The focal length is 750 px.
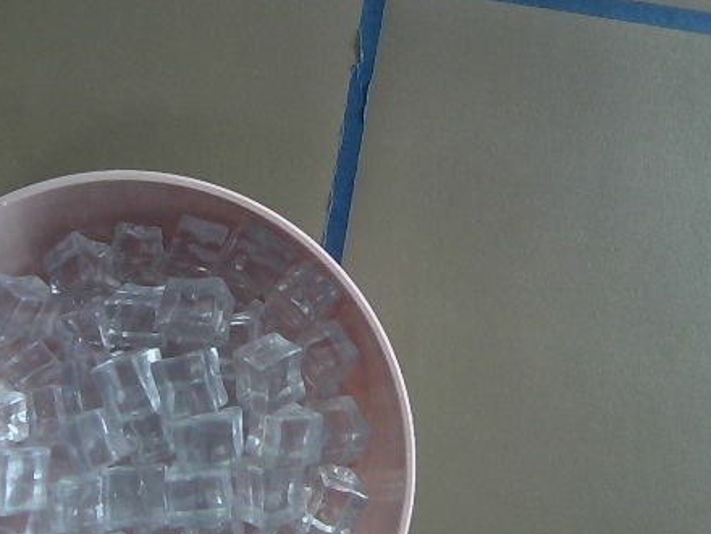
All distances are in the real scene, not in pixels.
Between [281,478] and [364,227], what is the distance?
120 mm

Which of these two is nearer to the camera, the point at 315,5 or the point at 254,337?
the point at 254,337

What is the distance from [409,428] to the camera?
259mm

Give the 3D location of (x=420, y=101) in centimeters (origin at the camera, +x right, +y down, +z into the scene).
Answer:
(3.1, -7.8, 35.0)

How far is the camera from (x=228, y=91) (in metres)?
0.351

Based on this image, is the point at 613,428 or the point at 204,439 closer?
the point at 204,439

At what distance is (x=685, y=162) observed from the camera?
0.350 m

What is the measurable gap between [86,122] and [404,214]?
15.8 cm

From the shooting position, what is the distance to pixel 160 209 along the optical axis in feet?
0.962

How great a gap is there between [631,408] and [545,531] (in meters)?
0.070

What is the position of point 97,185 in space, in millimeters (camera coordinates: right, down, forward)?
(-90, -28, 258)

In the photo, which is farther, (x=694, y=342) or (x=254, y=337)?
(x=694, y=342)

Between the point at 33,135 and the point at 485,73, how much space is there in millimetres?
217

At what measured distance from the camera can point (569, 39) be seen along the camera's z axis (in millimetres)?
349

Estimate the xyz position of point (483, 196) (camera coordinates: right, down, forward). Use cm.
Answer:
(6.0, -3.3, 35.2)

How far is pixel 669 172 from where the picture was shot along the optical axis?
35.0 cm

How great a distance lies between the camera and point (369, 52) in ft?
1.148

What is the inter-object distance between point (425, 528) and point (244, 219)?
6.99 inches

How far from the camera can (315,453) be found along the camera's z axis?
0.300 meters

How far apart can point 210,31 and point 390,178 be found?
110mm

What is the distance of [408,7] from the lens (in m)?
0.349
